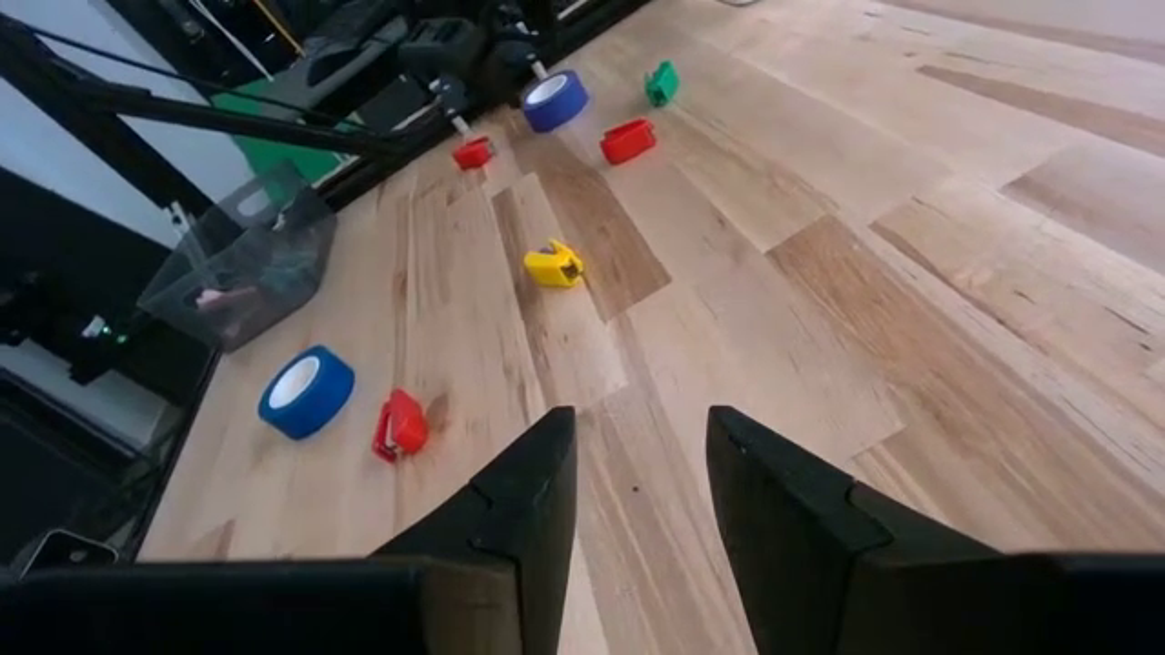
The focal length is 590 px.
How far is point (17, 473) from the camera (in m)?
2.350
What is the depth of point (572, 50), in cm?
66.6
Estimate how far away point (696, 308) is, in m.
0.291
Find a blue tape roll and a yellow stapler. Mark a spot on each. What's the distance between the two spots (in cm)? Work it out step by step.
Blue tape roll: at (310, 390), depth: about 38.4 cm
Yellow stapler: at (552, 262), depth: about 35.2 cm
Difference in the image plane: about 18.0 cm
Depth difference = 38.4 - 35.2 = 3.2 cm
Total distance = sqrt(difference in the image plane^2 + depth difference^2) = sqrt(18.0^2 + 3.2^2) = 18.3 cm
